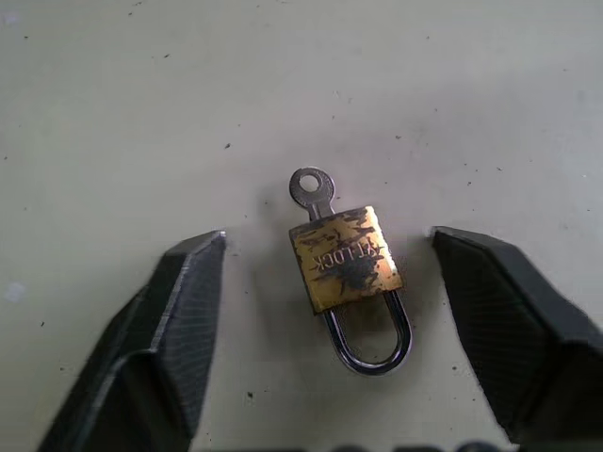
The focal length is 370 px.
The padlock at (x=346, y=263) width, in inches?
Around 0.9 in.
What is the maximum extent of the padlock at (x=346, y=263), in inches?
Around 2.3 in.
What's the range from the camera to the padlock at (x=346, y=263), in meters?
Around 0.090 m.
